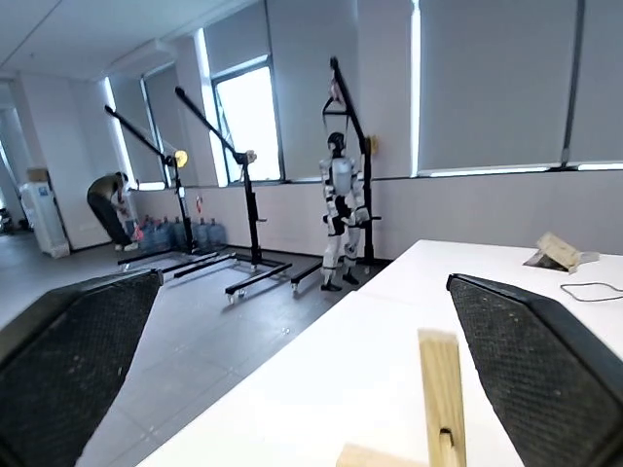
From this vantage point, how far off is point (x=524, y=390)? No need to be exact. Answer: 68 millimetres.
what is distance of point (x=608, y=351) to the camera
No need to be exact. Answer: 55 millimetres.
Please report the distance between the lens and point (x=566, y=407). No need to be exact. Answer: 56 millimetres.
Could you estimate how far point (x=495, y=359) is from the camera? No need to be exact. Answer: 77 millimetres.
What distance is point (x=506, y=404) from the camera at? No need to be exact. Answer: 74 millimetres.
